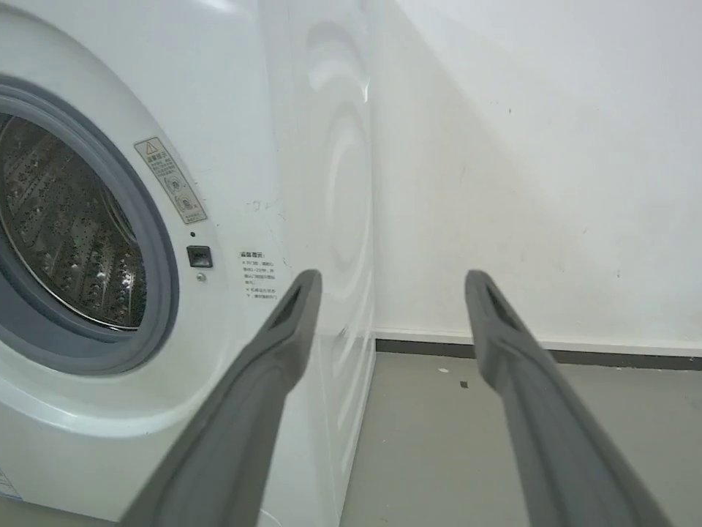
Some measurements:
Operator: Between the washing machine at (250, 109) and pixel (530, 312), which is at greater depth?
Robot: pixel (530, 312)
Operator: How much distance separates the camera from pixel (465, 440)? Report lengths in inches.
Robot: 27.4
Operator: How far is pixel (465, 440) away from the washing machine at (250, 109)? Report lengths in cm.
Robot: 69.5
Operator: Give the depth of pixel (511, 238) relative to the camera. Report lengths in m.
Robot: 0.779
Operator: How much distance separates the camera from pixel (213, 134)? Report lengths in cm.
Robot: 29.4
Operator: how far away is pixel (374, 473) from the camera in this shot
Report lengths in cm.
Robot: 65.2
